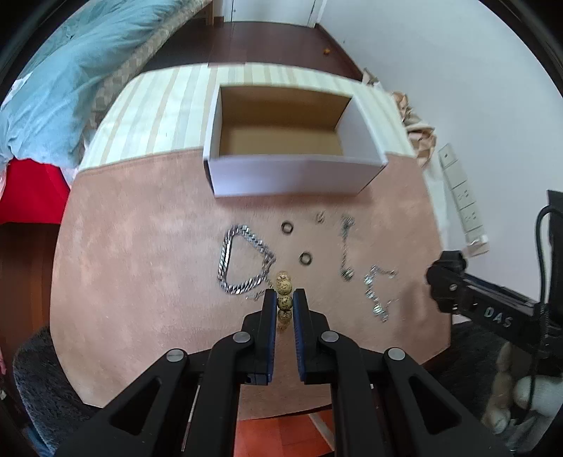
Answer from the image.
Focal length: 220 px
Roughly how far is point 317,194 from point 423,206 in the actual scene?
18.4 cm

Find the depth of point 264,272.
21.6 cm

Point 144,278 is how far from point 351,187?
25.5 cm

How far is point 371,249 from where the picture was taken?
24.6 cm

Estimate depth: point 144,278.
19.0 cm

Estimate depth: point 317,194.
25.4 cm

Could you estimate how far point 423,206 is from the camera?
28.7 cm

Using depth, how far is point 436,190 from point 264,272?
77.7 cm

